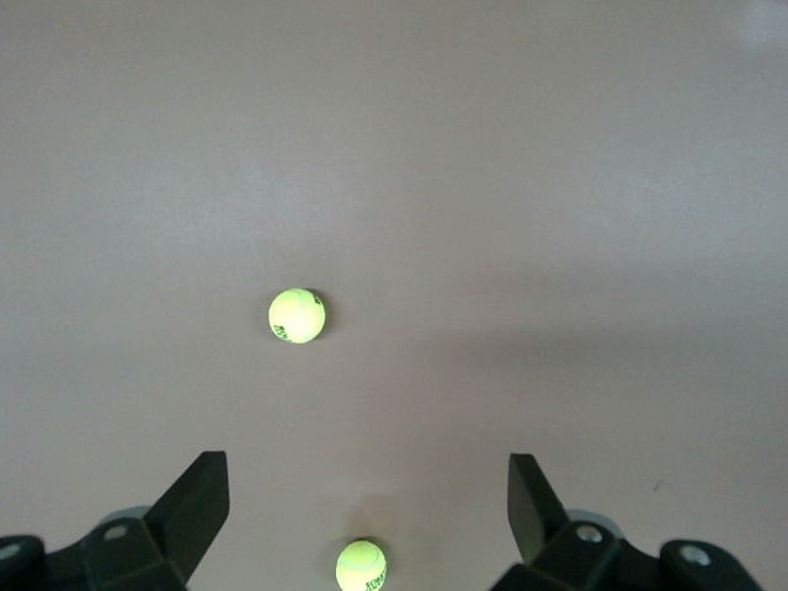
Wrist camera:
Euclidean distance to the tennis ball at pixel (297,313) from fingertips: 0.435 metres.
